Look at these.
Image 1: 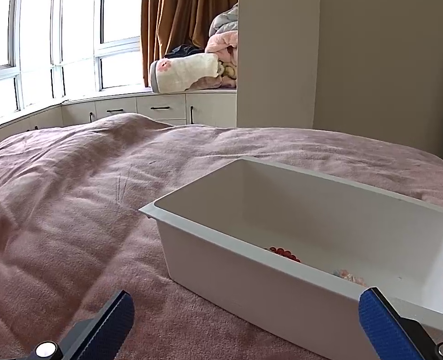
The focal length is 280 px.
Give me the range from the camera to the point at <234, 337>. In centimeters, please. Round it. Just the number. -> 23
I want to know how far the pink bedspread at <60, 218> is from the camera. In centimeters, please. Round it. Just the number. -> 37
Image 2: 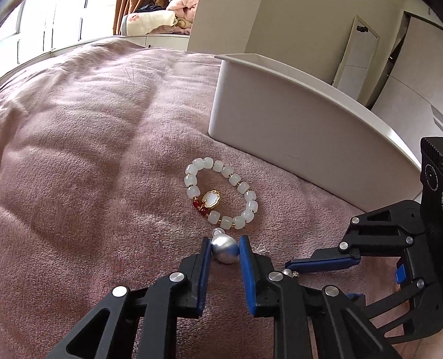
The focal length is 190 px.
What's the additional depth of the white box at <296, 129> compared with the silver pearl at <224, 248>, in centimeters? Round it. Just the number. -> 5
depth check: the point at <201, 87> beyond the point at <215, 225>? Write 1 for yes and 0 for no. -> 1
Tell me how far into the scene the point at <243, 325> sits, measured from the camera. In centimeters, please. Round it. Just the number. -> 9
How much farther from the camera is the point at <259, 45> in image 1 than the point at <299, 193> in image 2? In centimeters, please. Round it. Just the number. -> 103
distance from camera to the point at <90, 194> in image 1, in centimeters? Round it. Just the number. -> 44
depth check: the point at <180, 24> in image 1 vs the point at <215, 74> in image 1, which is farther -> point at <180, 24> in image 1
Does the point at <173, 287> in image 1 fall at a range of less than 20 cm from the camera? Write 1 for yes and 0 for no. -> 0
